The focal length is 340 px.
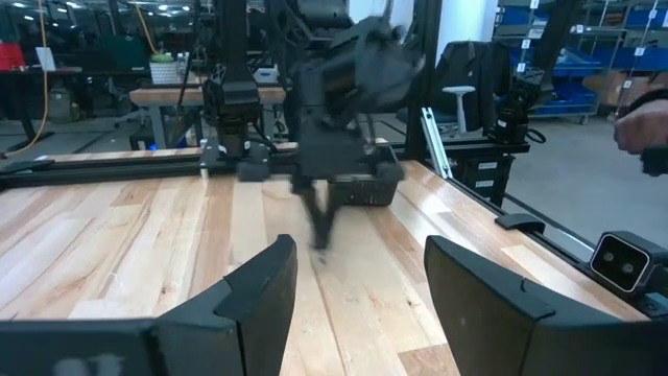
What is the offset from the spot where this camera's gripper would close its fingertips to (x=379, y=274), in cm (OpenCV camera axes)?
(3.5, 6.7, 24.3)

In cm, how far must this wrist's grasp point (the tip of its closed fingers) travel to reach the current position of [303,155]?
22.1

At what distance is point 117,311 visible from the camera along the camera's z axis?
29.8 centimetres

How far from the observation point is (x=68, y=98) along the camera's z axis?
141.92 inches

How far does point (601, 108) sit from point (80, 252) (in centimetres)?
586.0

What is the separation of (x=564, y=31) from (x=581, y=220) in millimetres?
2002

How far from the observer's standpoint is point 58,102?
357.7 cm

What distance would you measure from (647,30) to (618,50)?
1.056 feet

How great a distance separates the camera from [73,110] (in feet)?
12.133

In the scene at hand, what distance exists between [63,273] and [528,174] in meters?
3.247

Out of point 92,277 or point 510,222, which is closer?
point 92,277

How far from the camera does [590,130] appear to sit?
4.431 metres

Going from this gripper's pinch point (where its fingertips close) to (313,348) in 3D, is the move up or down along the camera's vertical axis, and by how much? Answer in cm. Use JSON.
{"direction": "down", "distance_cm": 10.5}

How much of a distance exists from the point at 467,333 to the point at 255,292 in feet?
0.168

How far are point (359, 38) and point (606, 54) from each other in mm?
5750

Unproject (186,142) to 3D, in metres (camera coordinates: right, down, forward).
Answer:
(-1.016, -0.329, 2.284)

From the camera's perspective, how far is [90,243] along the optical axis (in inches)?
15.77

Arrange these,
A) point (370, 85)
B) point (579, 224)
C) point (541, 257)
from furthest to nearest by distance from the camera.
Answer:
point (579, 224) > point (541, 257) > point (370, 85)

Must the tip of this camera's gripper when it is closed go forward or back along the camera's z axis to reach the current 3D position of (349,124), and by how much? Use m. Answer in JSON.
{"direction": "forward", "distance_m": 0.222}

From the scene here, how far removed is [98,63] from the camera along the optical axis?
315.5 cm

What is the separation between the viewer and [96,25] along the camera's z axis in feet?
10.311

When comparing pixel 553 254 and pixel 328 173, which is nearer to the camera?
pixel 328 173

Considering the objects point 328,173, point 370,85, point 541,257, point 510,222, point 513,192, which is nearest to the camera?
point 370,85

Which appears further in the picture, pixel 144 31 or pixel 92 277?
pixel 144 31

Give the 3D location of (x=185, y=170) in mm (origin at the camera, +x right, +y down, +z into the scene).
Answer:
(-274, -37, 612)

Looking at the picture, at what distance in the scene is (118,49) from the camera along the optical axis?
10.404ft

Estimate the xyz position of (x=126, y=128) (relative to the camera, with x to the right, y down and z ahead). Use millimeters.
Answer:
(-2325, -690, 3723)
